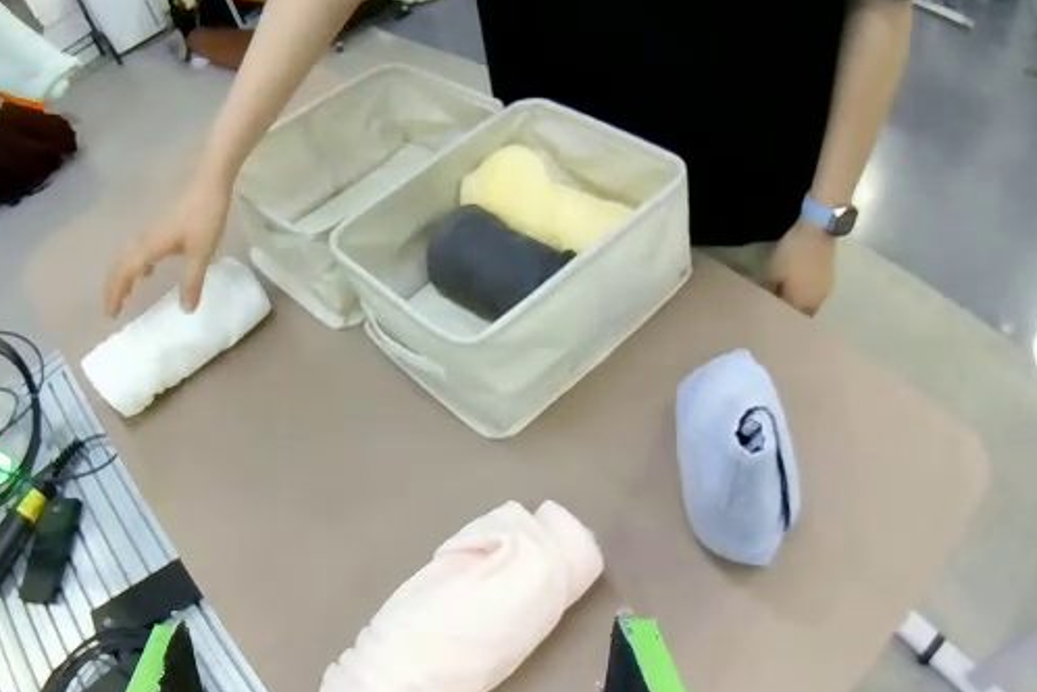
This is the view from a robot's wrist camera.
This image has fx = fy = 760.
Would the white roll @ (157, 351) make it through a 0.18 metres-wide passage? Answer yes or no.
yes
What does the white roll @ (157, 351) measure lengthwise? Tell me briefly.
Somewhere around 0.213 metres.
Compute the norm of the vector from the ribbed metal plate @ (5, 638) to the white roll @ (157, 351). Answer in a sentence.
They're about 0.459 metres apart.
